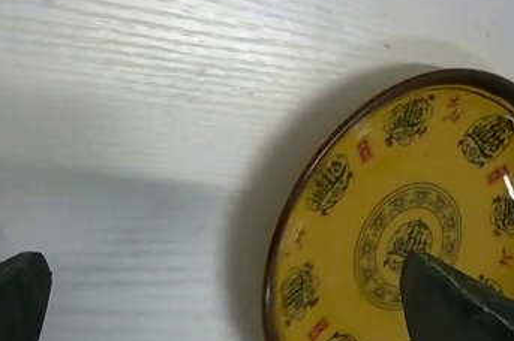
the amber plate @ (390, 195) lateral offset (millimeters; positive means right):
61
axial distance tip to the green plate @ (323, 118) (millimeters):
not in frame
